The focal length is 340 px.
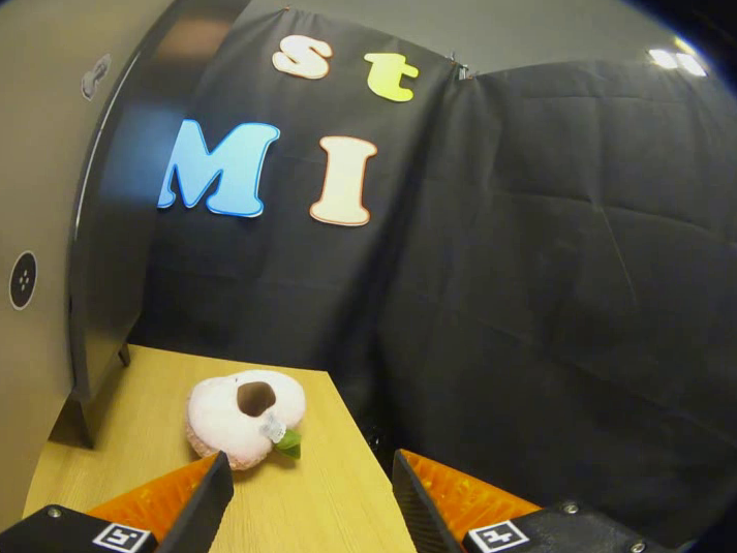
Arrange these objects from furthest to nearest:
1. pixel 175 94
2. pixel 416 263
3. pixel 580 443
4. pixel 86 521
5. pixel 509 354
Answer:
pixel 416 263
pixel 509 354
pixel 580 443
pixel 175 94
pixel 86 521

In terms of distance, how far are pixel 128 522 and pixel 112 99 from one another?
1.084 feet

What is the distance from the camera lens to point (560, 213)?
0.70 m

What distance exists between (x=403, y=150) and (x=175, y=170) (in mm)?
673

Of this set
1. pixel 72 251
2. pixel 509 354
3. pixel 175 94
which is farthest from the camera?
pixel 509 354

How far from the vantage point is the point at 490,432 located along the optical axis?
655 millimetres

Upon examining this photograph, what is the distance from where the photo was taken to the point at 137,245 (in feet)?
1.36

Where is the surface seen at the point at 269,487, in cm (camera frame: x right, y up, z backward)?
(-11.2, -29.2, -31.6)

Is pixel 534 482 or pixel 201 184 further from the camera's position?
pixel 201 184

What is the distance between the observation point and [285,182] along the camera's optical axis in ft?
2.72

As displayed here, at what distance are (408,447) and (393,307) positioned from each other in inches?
17.60

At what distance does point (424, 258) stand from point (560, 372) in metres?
0.51

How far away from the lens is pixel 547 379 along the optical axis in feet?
2.02

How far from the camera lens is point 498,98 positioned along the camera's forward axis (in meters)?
0.93

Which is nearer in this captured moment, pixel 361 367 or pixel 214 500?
pixel 214 500

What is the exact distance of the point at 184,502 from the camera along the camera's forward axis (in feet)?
0.25

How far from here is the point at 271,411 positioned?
1.178 ft

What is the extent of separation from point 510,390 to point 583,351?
0.20 meters

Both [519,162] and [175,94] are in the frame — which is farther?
[519,162]

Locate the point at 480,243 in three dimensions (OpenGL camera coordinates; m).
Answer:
(0.297, 0.103, -0.844)

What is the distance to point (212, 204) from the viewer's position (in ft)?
2.44

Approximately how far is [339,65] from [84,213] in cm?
105.3

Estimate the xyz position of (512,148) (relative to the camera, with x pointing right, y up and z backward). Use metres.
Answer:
(0.432, 0.429, -0.847)
